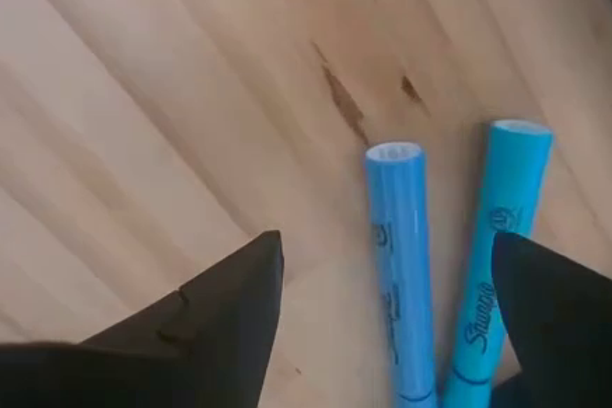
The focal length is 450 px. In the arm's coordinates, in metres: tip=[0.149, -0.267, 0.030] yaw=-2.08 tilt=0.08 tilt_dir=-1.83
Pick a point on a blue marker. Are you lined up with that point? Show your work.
Blue marker: at (397, 159)
Spot straight below the gripper: (374, 205)
Gap right in the image ≈ 0.006 m
Gap up in the image ≈ 0.015 m
Image right, in the arm's axes = (cos(yaw), sin(yaw)) = (cos(-2.08), sin(-2.08)) = (-0.487, -0.873)
Image up, in the arm's axes = (-sin(yaw), cos(yaw)) = (0.873, -0.487)
Move = gap right × image right + gap up × image up = 0.006 × (-0.487, -0.873) + 0.015 × (0.873, -0.487) = (0.010, -0.013) m
Target = tip + move = (0.149, -0.267) + (0.010, -0.013) = (0.159, -0.280) m
Distance to move = √(0.010² + (-0.013)²) = 0.016 m
Lined up (within 0.02 m)? 0.016 < 0.02, so yes
